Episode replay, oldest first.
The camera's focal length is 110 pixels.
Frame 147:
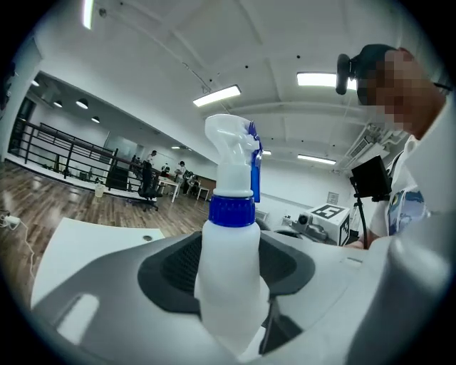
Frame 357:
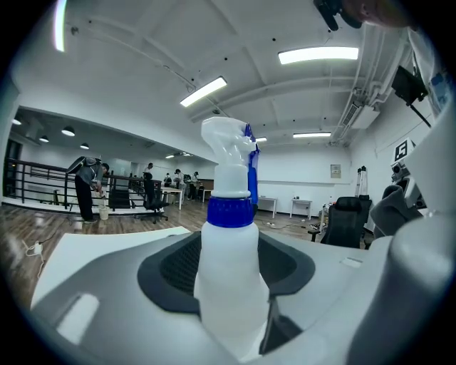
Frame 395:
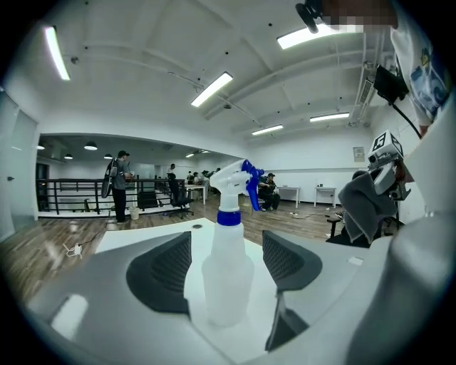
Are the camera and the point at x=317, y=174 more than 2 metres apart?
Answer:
yes
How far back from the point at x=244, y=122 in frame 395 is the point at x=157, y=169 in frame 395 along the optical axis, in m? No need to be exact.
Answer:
1.4
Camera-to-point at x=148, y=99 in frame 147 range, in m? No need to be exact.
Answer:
2.0
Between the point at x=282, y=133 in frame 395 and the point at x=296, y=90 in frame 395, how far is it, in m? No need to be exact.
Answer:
2.0
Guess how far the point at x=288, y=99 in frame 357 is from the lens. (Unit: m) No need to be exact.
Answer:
2.2
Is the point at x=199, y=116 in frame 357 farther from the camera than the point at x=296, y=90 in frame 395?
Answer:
yes
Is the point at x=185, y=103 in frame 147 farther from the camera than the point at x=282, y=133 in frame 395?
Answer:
no
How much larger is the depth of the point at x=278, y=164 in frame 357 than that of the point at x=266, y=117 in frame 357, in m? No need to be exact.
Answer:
1.2
